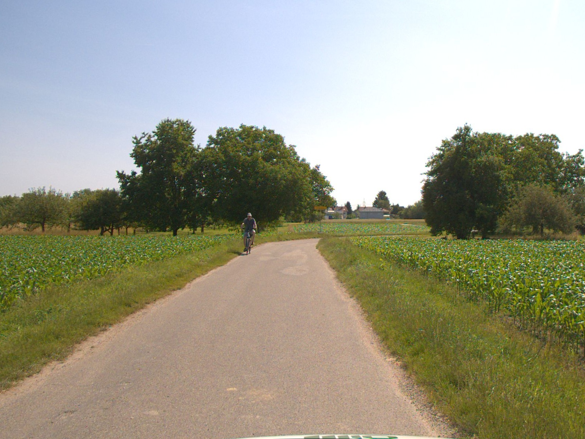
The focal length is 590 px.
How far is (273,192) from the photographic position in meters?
63.4

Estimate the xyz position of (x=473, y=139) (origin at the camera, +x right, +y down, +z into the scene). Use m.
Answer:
(16.51, -6.99, 53.23)

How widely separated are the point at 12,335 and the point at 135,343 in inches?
63.6

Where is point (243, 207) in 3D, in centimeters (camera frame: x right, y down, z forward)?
(-534, -122, 6518)

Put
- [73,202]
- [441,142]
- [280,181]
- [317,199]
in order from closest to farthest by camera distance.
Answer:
1. [441,142]
2. [280,181]
3. [317,199]
4. [73,202]

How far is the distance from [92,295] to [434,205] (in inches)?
1877

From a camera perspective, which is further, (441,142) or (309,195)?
(309,195)

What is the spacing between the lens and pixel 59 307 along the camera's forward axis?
9.03m

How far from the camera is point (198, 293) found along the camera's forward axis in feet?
41.9

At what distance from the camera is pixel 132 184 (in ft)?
232

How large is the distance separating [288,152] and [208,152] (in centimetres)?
976

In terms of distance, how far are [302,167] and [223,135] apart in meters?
10.4

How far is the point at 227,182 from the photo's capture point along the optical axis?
66.6m

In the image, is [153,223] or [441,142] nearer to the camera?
[441,142]

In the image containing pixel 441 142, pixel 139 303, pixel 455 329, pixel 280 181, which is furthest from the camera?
pixel 280 181

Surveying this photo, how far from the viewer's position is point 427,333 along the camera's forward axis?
6822 mm

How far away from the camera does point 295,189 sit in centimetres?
6485

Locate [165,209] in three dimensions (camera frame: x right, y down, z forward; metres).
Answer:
(-14.45, -1.12, 67.97)

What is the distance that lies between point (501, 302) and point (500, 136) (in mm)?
48724

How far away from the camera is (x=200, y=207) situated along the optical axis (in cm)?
6716

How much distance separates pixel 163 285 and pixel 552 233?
39.8 m

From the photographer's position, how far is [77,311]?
894 cm

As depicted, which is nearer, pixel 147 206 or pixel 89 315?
pixel 89 315
